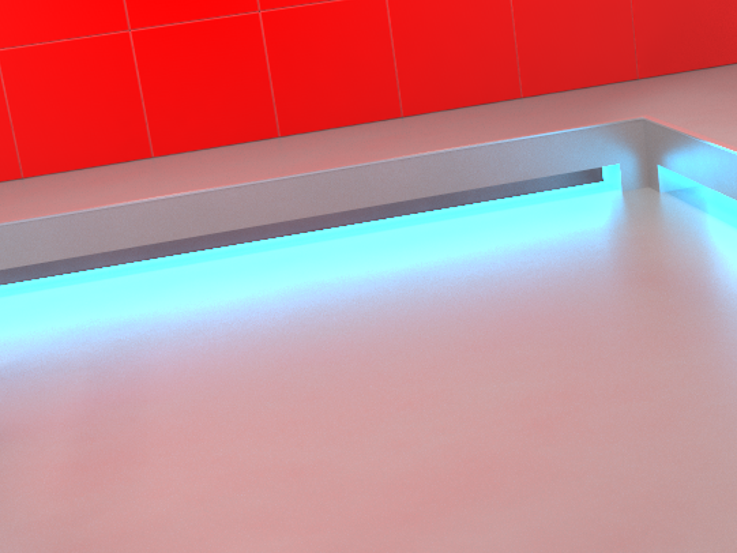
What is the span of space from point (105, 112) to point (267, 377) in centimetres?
206

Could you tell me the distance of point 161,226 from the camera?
399 centimetres

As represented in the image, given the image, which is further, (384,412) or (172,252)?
(172,252)

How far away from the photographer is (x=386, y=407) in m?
2.67

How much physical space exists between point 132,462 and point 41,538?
0.31m

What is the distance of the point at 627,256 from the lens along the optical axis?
137 inches

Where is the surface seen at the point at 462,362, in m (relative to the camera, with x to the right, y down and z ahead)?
(0.22, 0.20, 2.86)

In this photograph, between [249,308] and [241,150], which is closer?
[249,308]

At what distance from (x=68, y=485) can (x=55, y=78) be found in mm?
2448

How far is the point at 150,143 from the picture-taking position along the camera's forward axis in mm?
4708

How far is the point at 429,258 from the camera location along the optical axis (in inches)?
147

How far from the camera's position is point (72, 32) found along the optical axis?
4547 millimetres

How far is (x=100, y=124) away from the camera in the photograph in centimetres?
466

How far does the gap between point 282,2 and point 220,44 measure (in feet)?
0.96

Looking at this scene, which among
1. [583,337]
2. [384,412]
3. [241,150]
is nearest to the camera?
[384,412]

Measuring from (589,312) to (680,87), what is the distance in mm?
1855

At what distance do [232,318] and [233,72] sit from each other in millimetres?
1541

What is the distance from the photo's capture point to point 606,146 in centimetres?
414

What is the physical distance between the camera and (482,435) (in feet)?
8.09

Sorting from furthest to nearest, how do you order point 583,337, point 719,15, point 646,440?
point 719,15, point 583,337, point 646,440

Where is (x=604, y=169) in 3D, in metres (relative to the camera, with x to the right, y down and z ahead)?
(0.85, -0.39, 4.34)

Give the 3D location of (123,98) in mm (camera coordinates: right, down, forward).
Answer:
(-945, -686, 4640)
